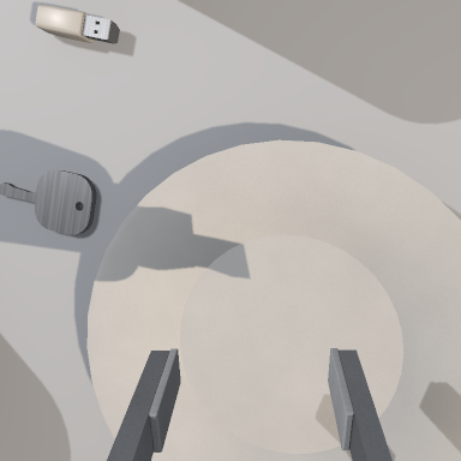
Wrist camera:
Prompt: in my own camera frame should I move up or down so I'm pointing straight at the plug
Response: Up.

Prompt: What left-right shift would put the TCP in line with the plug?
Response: 7 centimetres to the left.

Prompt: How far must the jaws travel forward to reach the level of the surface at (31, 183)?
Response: 9 centimetres.

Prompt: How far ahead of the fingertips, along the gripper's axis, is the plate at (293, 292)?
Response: 5 centimetres.

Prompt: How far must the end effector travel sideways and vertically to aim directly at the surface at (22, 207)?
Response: 11 centimetres to the left, 2 centimetres up.

